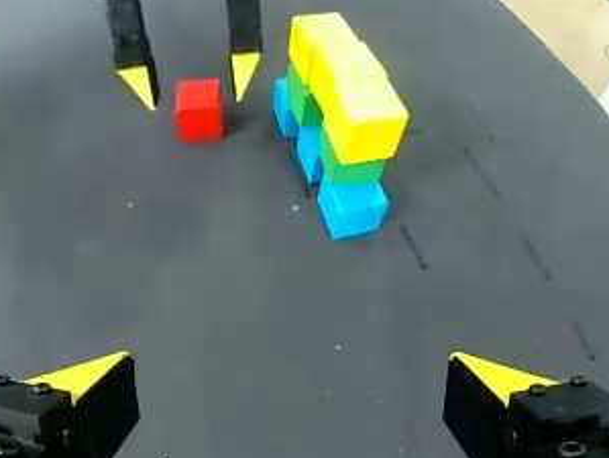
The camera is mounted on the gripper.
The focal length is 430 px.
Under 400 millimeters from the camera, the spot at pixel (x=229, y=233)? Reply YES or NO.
YES
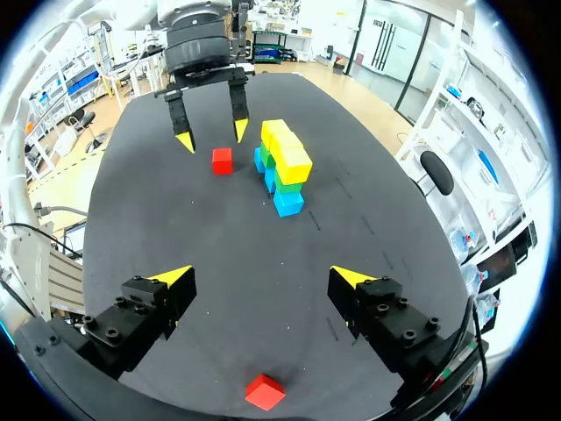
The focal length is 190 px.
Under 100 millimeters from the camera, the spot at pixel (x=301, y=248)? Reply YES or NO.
NO
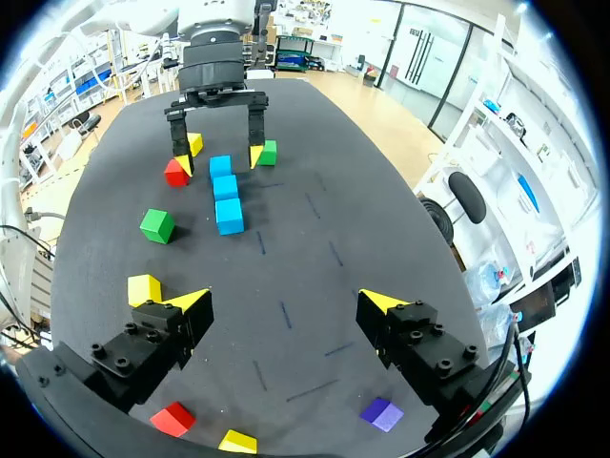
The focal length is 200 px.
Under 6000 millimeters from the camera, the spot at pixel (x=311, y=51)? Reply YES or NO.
YES
